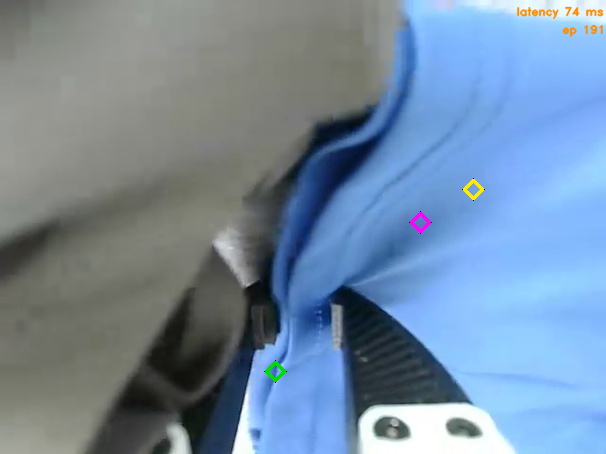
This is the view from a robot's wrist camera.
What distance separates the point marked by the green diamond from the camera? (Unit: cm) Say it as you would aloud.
thirteen centimetres
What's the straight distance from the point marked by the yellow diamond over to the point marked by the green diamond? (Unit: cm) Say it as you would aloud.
eight centimetres
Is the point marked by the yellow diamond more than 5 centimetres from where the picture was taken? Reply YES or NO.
YES
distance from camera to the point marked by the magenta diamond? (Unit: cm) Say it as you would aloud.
twelve centimetres
